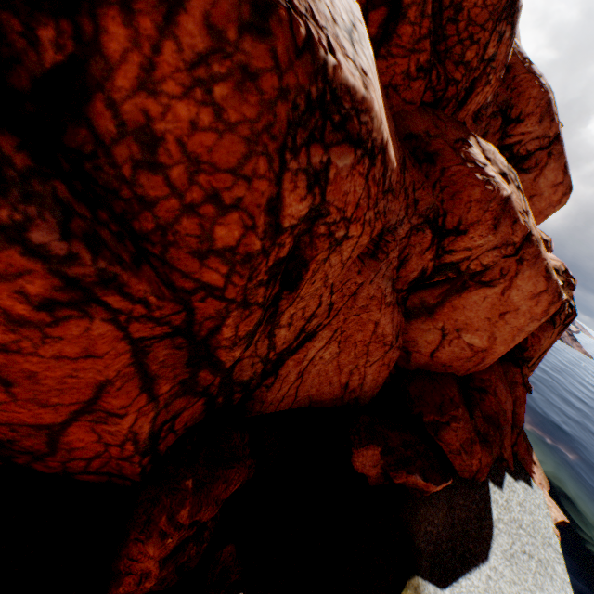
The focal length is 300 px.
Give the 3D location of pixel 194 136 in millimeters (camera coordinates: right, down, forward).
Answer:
(-1605, -2506, 4648)

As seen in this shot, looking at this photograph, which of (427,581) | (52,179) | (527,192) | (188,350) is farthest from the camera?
(527,192)

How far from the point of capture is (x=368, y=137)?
21.6 ft

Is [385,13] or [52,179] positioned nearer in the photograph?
[52,179]

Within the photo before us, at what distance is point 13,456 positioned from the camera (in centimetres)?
710

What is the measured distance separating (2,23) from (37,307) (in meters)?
3.58

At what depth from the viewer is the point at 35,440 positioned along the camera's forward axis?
21.6 ft

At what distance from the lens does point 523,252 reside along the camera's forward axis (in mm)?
17328

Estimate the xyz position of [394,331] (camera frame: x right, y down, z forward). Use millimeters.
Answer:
(4737, 1684, 14367)

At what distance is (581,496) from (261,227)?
41.8 metres

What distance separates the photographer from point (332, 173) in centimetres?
605

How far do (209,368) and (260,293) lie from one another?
2471mm

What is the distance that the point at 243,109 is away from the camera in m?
4.61

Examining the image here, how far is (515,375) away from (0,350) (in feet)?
109

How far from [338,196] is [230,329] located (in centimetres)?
377

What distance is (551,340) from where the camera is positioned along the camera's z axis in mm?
28547

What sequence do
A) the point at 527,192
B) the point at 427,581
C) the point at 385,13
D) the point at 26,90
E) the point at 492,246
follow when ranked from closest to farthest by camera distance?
the point at 26,90 < the point at 385,13 < the point at 427,581 < the point at 492,246 < the point at 527,192

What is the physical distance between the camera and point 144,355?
19.9 feet

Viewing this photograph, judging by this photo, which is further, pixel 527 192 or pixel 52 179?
pixel 527 192

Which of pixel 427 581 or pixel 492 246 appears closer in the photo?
pixel 427 581

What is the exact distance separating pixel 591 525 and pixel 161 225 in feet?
132

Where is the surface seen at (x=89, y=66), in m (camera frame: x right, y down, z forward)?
(-2.88, -3.21, 4.13)

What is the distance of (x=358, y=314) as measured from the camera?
12.0m
